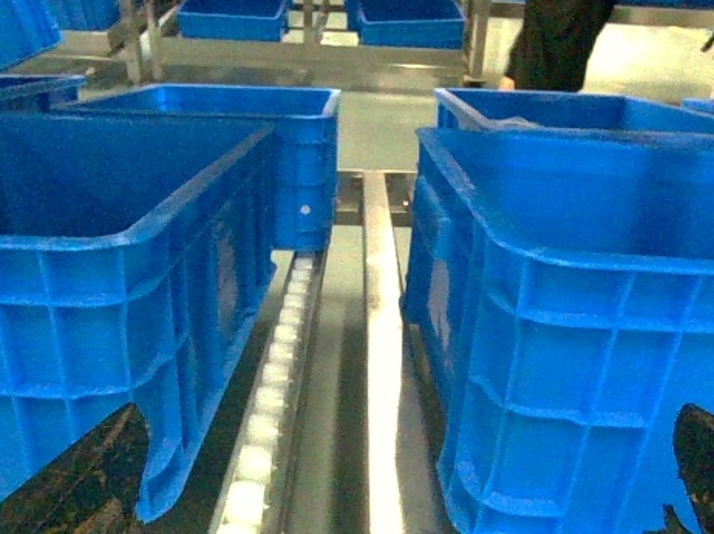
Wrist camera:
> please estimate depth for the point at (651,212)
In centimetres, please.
About 58.0 cm
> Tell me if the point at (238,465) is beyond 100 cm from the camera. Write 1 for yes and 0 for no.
0
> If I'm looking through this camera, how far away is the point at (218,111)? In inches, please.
About 42.3 in
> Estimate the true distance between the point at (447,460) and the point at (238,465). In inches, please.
About 5.5 in
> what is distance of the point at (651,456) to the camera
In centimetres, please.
About 28.3 cm
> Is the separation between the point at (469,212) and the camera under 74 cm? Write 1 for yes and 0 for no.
1
